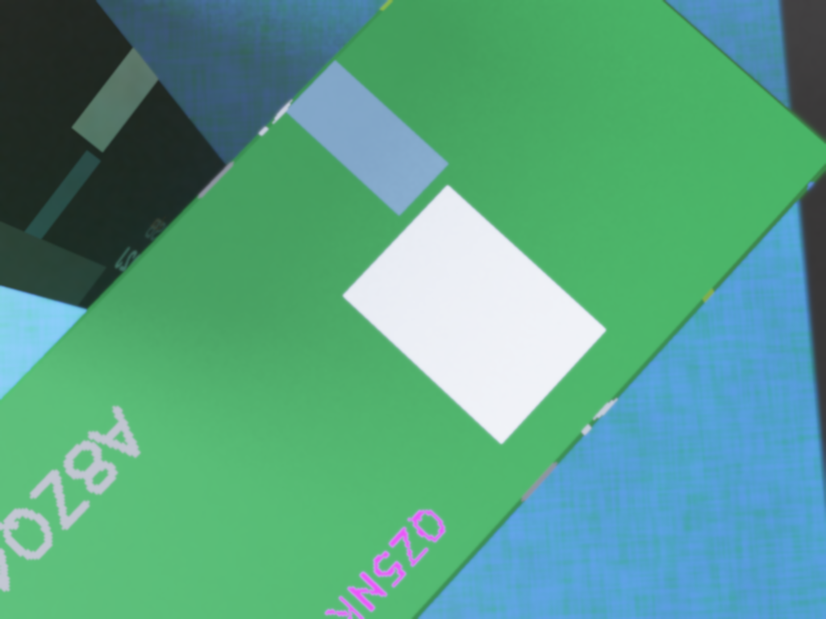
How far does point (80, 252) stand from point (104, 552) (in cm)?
14.1

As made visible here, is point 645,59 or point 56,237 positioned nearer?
point 645,59

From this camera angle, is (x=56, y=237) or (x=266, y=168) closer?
(x=266, y=168)

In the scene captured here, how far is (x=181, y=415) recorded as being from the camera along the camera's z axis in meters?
0.127

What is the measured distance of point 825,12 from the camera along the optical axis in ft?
3.789

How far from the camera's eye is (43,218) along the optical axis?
0.716ft

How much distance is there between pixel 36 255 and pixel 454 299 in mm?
139

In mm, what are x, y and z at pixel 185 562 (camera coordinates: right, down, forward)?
(-31, 34, 125)

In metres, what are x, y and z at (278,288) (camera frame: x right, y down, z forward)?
(-0.018, -0.003, 0.129)

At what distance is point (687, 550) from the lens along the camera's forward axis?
33.7 centimetres

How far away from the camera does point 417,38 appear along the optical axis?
13.2 centimetres

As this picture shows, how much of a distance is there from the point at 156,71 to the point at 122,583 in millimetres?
268

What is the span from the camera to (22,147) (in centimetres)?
19.1

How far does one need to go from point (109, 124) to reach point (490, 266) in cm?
12.6

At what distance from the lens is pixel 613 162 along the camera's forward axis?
5.13 inches

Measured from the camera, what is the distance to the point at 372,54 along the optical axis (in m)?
0.132

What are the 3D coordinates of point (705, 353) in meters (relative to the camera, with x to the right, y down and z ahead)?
(0.108, 0.016, 0.344)

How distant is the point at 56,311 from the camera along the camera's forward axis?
34.5 cm

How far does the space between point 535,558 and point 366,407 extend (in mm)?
229

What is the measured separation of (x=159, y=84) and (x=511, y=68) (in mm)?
124

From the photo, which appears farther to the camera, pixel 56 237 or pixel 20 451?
pixel 56 237
